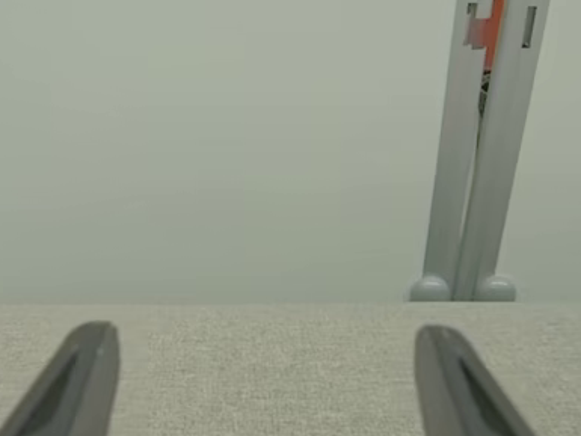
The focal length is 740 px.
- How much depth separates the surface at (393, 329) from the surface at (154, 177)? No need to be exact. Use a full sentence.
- From the camera, the surface at (154, 177) is more distant than the surface at (393, 329) by 29 centimeters.
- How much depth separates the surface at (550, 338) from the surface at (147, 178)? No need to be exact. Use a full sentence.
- From the camera, the surface at (147, 178) is more distant than the surface at (550, 338) by 30 centimeters.
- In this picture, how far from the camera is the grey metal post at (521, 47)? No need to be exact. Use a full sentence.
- By my estimate, the grey metal post at (521, 47) is 67 centimeters from the camera.
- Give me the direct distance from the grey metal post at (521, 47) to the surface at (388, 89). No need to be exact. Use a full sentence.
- The direct distance between the grey metal post at (521, 47) and the surface at (388, 89) works out to 12 centimeters.
